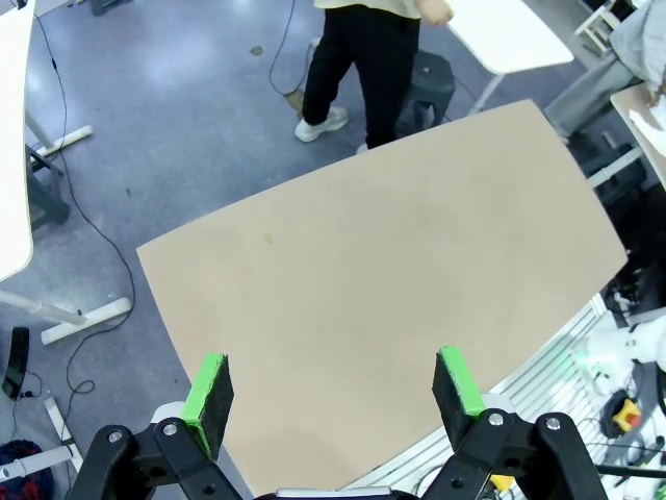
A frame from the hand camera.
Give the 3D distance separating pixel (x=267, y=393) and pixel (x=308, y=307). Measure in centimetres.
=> 18.1
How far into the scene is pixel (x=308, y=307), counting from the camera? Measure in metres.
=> 0.724
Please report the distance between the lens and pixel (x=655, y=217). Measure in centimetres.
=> 157.7
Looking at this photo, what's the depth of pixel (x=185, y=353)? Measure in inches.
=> 25.9
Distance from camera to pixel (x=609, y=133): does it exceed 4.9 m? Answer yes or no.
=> no
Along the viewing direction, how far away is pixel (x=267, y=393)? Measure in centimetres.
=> 66.4
